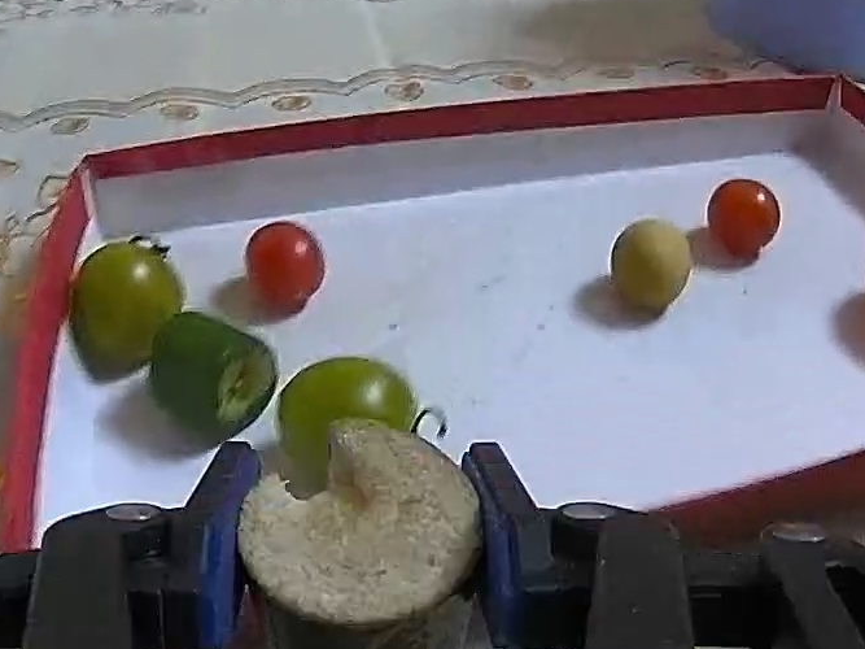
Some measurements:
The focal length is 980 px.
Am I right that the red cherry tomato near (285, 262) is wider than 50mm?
Nope.

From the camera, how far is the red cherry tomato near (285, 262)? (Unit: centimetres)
30.4cm, roughly.

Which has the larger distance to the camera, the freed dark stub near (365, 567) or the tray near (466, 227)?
That would be the tray.

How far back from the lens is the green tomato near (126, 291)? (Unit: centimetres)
About 27.7cm from the camera.

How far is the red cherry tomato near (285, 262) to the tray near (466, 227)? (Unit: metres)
0.076m or so.

